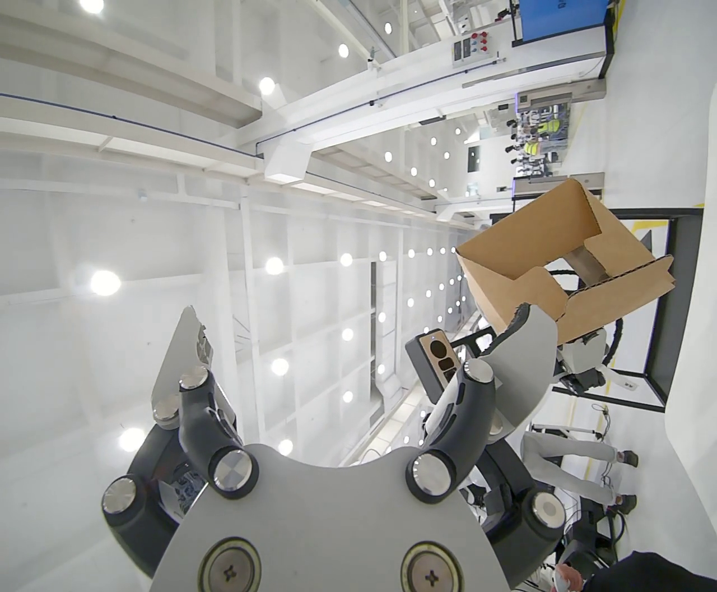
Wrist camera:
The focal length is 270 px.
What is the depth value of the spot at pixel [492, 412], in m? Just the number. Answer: 0.07
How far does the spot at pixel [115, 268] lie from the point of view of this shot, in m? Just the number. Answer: 2.73
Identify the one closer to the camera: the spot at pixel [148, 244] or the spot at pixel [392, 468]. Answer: spot at pixel [392, 468]
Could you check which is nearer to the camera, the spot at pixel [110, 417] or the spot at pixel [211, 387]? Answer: spot at pixel [211, 387]
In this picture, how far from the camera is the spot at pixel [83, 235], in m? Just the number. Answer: 2.52
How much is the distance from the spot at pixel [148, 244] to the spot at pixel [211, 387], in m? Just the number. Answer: 3.50
